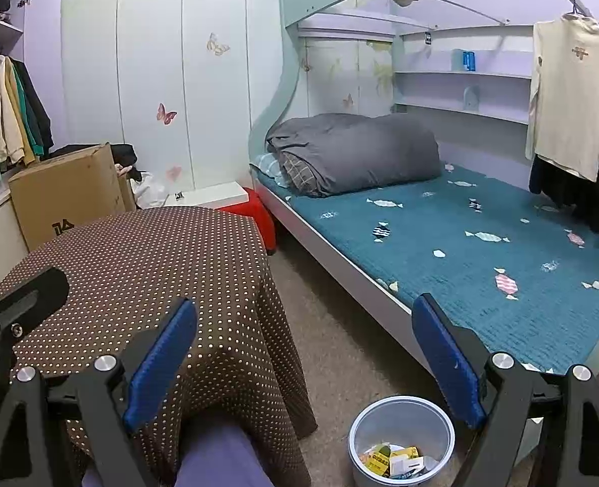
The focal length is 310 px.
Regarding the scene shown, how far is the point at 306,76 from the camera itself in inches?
72.56

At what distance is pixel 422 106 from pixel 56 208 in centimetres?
223.5

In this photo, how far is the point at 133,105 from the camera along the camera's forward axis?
1.511 meters

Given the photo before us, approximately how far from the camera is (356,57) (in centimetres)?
190.3

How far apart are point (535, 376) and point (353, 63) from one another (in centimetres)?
228.9

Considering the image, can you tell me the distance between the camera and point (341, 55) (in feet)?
6.106

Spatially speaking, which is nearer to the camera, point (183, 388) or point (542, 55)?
point (183, 388)

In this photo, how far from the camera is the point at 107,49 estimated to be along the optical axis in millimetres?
1286

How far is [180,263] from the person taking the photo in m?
0.488

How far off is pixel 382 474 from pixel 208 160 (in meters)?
1.842

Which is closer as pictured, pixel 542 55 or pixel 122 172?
pixel 542 55

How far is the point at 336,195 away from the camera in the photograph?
4.960 ft

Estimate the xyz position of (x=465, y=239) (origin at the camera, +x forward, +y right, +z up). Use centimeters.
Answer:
(102.3, 60.7, 0.3)

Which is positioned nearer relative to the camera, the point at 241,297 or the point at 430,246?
the point at 241,297

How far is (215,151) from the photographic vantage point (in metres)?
1.839

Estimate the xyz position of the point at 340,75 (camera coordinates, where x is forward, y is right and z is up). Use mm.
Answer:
(1926, 281, 1165)

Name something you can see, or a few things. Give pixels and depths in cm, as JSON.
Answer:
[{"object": "brown polka-dot tablecloth", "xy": [182, 268], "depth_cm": 47.4}, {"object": "speckled floor", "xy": [333, 348], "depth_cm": 120.2}]

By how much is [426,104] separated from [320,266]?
135.5 centimetres
